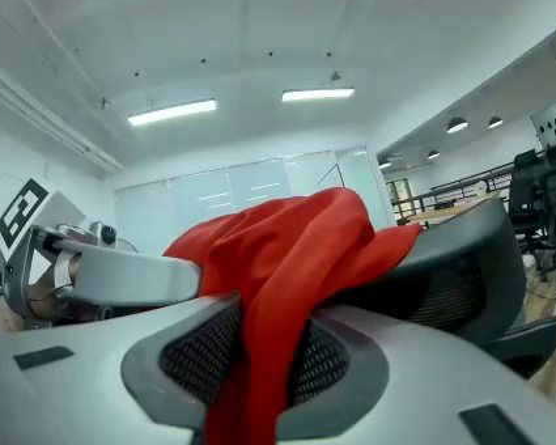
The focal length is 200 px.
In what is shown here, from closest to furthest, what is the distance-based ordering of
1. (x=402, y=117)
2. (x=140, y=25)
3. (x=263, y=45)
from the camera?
(x=140, y=25), (x=263, y=45), (x=402, y=117)

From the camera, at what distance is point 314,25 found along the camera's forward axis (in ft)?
6.930

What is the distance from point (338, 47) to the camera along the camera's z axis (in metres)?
2.617

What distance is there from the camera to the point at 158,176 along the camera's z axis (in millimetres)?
3258

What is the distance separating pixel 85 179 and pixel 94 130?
94.6 cm

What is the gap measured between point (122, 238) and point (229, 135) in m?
2.914

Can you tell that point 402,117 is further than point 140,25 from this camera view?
Yes

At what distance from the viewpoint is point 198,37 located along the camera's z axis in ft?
6.111

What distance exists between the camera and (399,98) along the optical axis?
312.0 centimetres

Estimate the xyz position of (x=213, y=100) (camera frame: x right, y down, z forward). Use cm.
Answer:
(-83.3, -162.1, 221.6)

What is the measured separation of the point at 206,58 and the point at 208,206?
2.521 m

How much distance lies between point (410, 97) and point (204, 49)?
3644mm

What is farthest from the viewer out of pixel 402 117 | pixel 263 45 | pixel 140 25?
pixel 402 117

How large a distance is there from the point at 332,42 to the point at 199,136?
303.6 cm

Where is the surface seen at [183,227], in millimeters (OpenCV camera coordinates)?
(-1687, 113, 3319)

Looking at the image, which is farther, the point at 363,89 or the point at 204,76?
the point at 363,89

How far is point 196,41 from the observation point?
1919 mm

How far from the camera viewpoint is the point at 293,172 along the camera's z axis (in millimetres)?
3832

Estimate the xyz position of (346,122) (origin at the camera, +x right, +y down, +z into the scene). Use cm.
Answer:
(164.6, -229.0, 417.8)

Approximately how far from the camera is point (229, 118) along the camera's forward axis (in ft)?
11.777

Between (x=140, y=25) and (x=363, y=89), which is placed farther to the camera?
(x=363, y=89)

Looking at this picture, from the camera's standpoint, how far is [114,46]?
57.30 inches

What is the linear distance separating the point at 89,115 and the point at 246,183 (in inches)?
124.04
